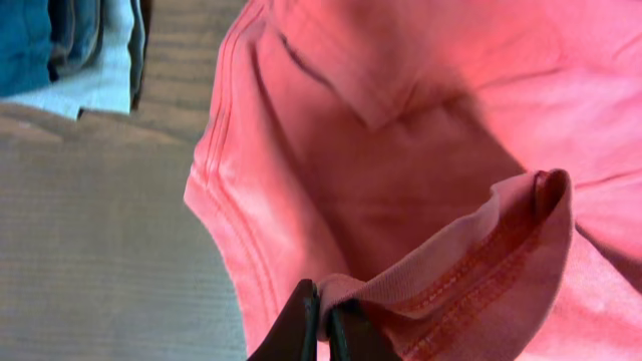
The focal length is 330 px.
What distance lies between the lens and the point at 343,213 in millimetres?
185

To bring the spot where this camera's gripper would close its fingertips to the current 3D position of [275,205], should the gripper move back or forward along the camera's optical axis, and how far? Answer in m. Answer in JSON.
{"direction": "forward", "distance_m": 0.085}

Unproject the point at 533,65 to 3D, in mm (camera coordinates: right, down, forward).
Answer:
(118, -65, 182)

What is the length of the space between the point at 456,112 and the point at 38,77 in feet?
0.714

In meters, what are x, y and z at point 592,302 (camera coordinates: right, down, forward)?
(0.145, 0.065, 0.174)

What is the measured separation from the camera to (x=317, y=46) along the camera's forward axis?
17.9 cm

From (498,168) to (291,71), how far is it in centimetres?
12.9

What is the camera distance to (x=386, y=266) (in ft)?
0.593

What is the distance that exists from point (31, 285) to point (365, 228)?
0.204 m

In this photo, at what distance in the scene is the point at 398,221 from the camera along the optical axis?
7.23 inches

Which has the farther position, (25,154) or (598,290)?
(25,154)

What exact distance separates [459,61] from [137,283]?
22.6cm

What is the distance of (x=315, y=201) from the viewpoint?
0.602 ft

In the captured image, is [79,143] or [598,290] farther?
[79,143]

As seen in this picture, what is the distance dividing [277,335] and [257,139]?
0.134 m

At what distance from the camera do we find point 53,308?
0.194 m

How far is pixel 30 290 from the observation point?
7.68 inches

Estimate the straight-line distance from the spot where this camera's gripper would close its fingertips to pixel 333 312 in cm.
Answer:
2.0

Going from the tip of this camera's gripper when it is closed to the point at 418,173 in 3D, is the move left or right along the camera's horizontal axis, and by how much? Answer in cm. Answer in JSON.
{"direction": "right", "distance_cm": 5.5}

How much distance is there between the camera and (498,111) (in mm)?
184

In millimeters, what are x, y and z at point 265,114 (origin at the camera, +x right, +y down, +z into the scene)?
(-33, -37, 184)

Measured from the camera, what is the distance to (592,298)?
0.570 ft

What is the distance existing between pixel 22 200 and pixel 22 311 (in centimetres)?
6.7

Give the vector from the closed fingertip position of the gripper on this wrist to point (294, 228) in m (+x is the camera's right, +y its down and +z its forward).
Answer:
(-0.015, -0.008, 0.084)
